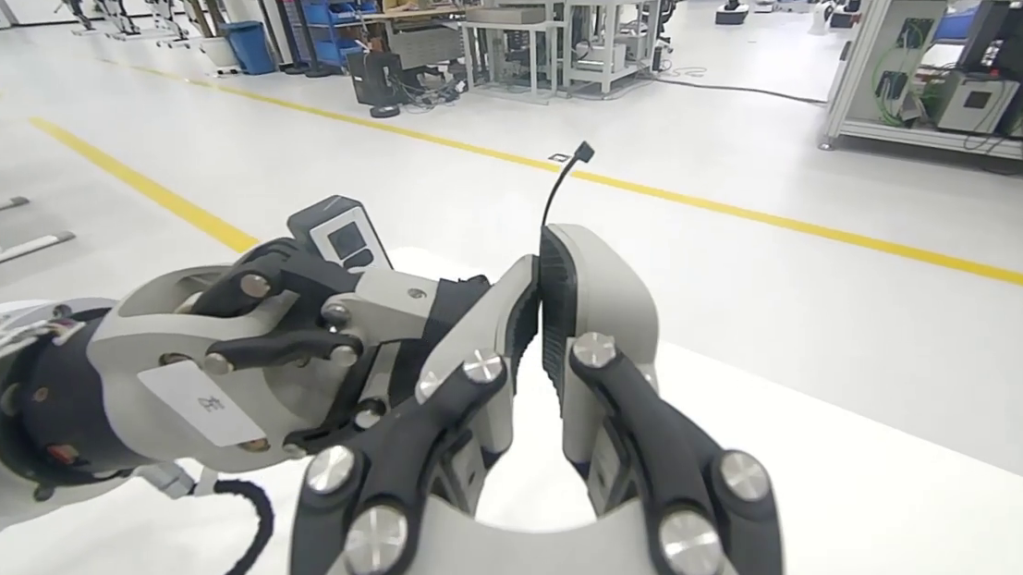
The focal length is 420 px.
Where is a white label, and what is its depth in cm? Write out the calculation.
Pixel: (179, 385)
Edges: (161, 367), (246, 441)
Size in the image = sqrt((246 - 161)^2 + (441 - 367)^2) = 113 px
Real size ≈ 3.7 cm
Distance = focal length * real size / size in the image = 420 * 3.7 / 113 = 13.8 cm
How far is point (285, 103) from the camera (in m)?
3.760
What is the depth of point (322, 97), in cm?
392.9
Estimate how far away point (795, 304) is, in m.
1.490
